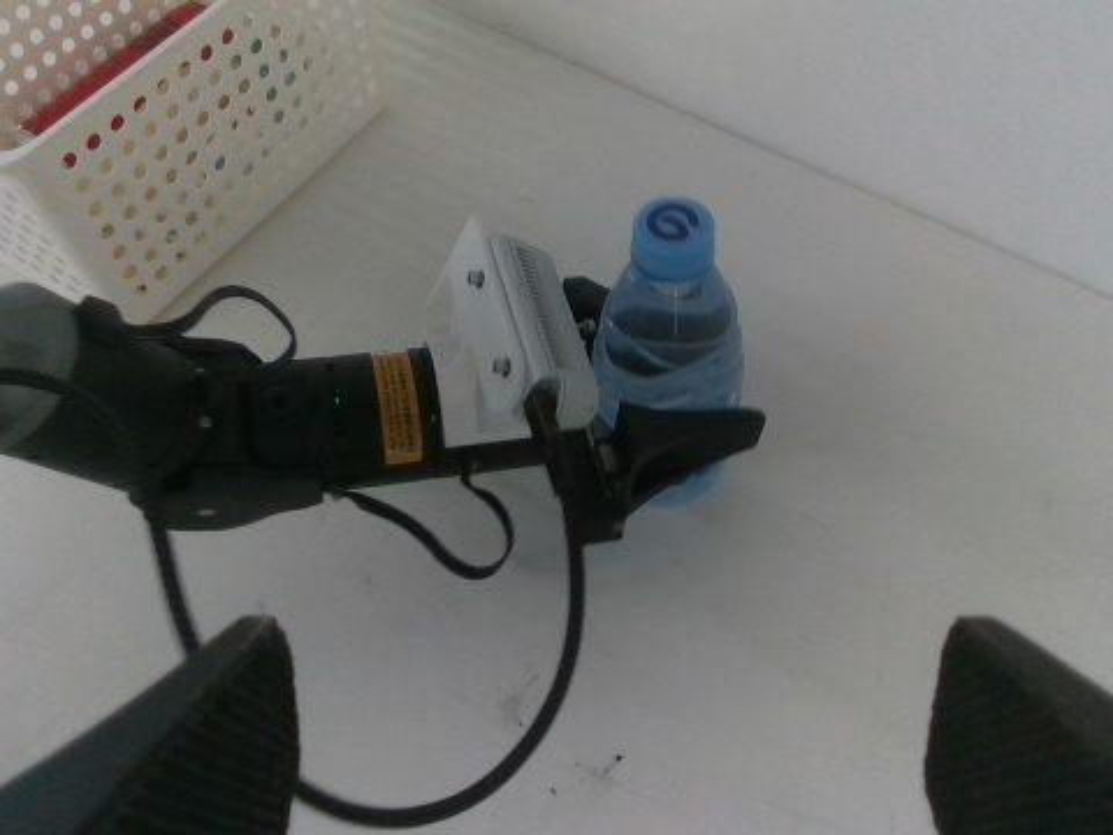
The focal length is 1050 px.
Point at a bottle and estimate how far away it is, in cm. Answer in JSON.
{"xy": [666, 349], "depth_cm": 42.6}
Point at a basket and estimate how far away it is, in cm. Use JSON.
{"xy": [117, 200], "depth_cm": 54.0}
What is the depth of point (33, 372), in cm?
31.8
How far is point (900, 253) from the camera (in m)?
0.60
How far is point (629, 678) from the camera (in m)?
0.46
